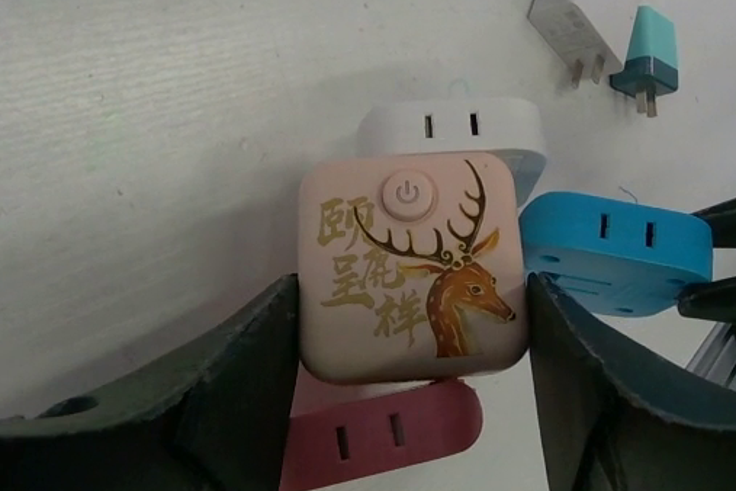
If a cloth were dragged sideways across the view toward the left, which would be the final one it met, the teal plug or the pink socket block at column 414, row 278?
the pink socket block
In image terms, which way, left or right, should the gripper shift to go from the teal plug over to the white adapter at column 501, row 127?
left
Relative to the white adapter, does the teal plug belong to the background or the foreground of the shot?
the background
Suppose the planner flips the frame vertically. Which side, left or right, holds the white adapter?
right
